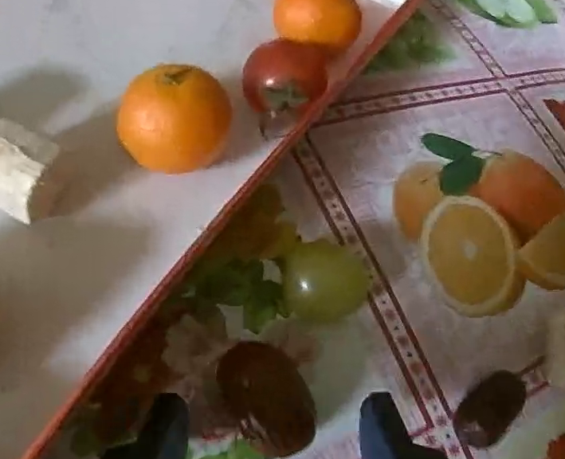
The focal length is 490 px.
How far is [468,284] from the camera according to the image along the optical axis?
0.16 m

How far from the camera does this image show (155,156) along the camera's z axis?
0.14 metres

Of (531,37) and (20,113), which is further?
(531,37)

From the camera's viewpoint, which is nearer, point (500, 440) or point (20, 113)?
point (500, 440)

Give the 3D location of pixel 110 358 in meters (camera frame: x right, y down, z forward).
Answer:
(-0.036, 0.027, 0.096)

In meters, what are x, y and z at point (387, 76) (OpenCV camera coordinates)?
(0.046, -0.068, 0.205)

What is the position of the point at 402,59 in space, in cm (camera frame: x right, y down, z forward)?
(5.5, -8.0, 21.3)

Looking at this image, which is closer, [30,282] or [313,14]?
[30,282]

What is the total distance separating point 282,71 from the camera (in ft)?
0.50

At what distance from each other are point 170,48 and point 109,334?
11.8 centimetres

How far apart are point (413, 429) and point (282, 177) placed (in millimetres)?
94

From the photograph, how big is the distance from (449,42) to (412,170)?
0.09 meters

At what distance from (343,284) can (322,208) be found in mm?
39

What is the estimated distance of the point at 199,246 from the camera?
0.11 metres

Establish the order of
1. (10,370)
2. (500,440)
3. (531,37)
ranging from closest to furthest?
(10,370)
(500,440)
(531,37)

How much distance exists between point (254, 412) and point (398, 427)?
0.120 feet

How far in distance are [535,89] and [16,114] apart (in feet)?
0.78

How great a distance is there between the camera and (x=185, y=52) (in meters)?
0.18

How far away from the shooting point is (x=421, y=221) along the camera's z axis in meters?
0.17

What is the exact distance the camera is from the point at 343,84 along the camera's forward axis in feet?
0.49

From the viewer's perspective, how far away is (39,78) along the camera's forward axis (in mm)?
167

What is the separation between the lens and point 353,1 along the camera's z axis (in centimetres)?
17.8

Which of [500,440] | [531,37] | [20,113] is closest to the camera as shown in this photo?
[500,440]
